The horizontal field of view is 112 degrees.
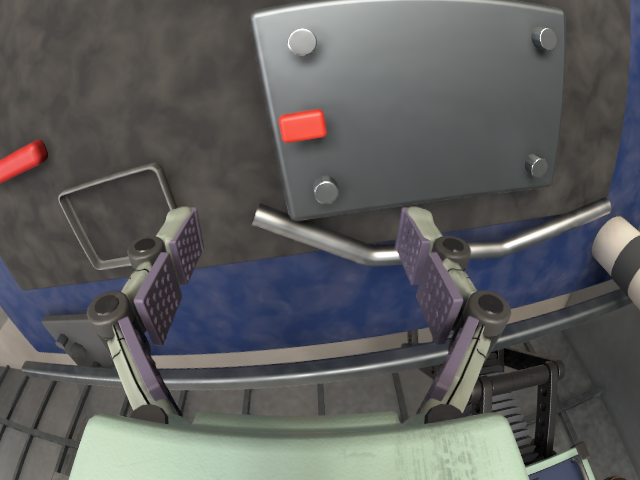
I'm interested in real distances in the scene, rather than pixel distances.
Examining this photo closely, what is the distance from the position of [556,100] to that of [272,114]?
27.9cm

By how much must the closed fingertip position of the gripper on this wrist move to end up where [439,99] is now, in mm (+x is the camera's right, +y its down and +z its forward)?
(113, -120, 114)

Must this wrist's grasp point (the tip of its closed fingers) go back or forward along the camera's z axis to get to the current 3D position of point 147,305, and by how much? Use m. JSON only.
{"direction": "back", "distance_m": 0.049}

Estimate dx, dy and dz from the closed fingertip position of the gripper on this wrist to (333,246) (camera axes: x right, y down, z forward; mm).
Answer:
(24, 9, 226)

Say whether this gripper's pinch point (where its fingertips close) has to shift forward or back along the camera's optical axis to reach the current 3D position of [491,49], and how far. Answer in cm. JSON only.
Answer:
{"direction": "forward", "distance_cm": 8.6}

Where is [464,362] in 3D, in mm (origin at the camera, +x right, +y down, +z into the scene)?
(37, 31, 74)

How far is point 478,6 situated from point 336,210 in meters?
0.232

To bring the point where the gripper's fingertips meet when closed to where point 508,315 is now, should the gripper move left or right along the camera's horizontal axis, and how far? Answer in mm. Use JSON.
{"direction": "right", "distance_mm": 65}

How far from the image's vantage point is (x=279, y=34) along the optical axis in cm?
22.1

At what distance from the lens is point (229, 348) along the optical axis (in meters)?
0.502

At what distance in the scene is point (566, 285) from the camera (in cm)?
46.7

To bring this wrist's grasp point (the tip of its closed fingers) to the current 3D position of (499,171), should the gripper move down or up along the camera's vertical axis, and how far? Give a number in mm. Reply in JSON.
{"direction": "up", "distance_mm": 68}

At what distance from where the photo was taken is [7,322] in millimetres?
1708

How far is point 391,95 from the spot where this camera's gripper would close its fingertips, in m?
0.178

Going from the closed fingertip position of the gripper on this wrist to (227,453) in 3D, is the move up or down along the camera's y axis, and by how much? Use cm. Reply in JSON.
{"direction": "down", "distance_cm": 3.4}

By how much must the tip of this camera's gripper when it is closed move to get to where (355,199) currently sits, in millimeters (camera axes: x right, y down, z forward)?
(42, -37, 167)

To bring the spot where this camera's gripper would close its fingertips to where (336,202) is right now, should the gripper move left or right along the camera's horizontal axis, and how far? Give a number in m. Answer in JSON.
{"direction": "right", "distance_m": 0.024}

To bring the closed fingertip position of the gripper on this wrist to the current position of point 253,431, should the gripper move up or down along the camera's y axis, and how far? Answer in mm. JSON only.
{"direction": "down", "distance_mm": 34}

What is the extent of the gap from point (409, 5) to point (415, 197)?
0.177 metres

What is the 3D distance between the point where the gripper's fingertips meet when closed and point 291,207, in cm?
17.3
